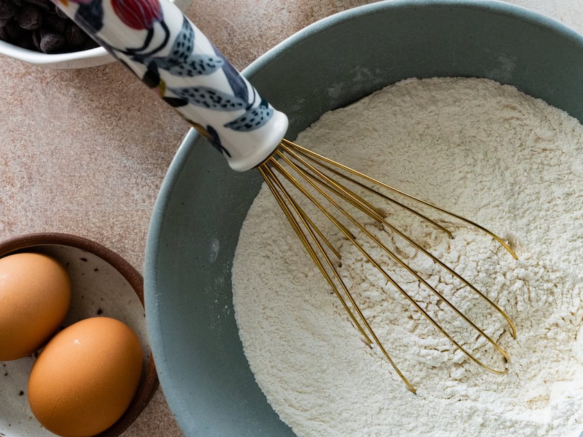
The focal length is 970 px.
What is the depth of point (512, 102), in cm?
41.8
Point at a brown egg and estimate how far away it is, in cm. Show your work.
Position in the image: (85, 377)
Edges: (46, 427), (126, 325)
Span in the image = √((126 − 46)² + (427 − 325)²) = 130 px
True span ≈ 5.5 cm
Depth = focal length × true span ÷ span in the image = 970 × 5.5 ÷ 130 = 41.0 cm
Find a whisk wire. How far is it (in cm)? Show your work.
Position in the image: (341, 199)
Edges: (273, 154), (505, 364)
Span in the image = √((505 − 273)² + (364 − 154)²) = 313 px
True span ≈ 12.9 cm
Depth = focal length × true span ÷ span in the image = 970 × 12.9 ÷ 313 = 40.0 cm
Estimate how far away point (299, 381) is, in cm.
41.8
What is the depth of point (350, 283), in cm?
42.0
